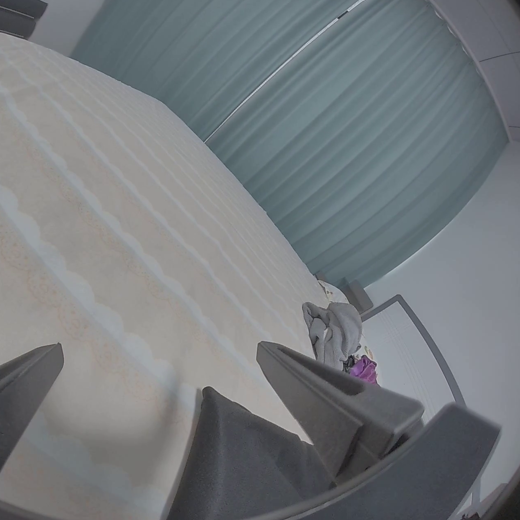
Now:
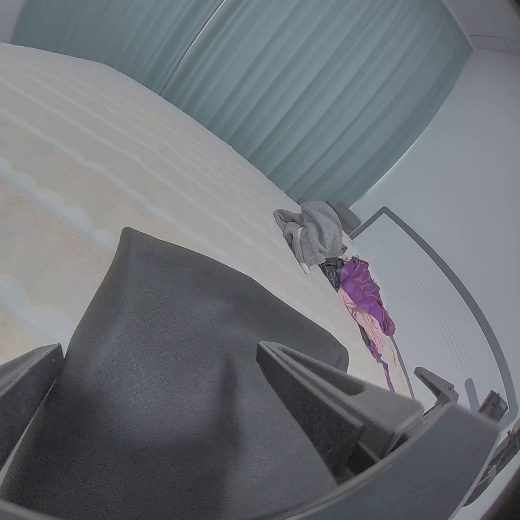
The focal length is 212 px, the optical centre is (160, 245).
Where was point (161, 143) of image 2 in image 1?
[220, 229]
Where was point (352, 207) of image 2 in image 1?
[366, 288]
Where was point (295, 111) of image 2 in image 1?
[331, 187]
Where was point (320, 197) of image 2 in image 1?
[338, 276]
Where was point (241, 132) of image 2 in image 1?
[274, 197]
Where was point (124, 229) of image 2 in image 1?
[204, 381]
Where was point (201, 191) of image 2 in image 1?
[253, 298]
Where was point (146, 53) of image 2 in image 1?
[200, 99]
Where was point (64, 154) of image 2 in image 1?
[144, 267]
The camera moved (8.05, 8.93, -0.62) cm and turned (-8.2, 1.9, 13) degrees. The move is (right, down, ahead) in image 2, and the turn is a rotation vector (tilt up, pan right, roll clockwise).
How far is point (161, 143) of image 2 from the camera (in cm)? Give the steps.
Same point in image 1: (220, 229)
Lens distortion: too large to triangulate
Depth by eye ≈ 38.4 cm
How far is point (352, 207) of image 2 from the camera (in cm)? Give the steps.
Same point in image 1: (366, 288)
Lens distortion: too large to triangulate
Depth by eye ≈ 131.8 cm
